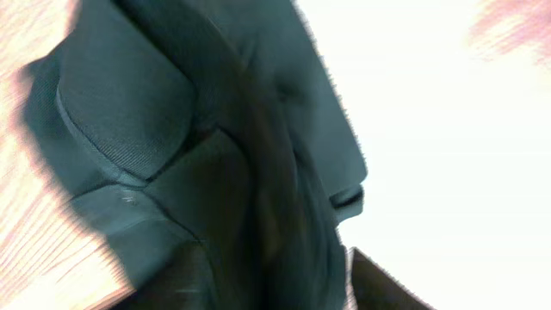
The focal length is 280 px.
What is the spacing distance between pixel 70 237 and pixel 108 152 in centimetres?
13.9

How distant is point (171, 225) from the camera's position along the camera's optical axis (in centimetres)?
18.4

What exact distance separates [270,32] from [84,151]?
140mm

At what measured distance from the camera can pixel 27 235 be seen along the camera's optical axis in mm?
247

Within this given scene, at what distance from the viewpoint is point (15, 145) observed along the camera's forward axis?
0.716 ft

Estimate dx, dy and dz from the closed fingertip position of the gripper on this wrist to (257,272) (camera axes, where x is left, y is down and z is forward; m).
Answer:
(0.011, 0.041, 0.084)

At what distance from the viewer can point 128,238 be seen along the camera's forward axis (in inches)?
7.96

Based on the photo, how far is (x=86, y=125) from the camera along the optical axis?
0.536 ft

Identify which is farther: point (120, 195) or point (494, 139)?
point (494, 139)

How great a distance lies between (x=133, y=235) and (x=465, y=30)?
0.277 meters

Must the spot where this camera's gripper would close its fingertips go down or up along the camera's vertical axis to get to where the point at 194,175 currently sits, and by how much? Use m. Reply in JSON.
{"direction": "up", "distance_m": 0.021}

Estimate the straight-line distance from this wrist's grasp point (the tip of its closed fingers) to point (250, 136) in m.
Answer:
0.100

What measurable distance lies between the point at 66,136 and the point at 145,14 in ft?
0.302

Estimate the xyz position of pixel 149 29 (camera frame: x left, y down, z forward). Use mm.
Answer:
(76, -76, 166)

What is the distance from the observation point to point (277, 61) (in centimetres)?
18.7

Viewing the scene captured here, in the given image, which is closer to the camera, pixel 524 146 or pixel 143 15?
pixel 143 15

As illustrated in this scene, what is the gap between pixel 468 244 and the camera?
259mm

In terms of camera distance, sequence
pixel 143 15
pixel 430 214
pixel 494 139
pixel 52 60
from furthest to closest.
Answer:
pixel 430 214, pixel 494 139, pixel 52 60, pixel 143 15

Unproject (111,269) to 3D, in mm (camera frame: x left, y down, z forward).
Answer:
(156, 108, 262)

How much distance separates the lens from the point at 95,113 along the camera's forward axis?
0.163m

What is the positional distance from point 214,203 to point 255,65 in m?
0.094

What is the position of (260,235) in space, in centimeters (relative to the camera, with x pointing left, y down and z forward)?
(1.1, 5.2, 18.2)

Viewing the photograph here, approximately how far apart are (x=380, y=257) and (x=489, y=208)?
10.5 centimetres

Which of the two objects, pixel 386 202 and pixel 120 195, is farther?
pixel 386 202

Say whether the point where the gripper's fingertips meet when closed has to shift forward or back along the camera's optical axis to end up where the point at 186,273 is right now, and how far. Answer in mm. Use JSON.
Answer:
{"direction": "back", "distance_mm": 24}

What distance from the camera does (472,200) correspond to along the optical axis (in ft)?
0.794

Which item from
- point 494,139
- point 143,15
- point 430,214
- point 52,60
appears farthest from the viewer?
point 430,214
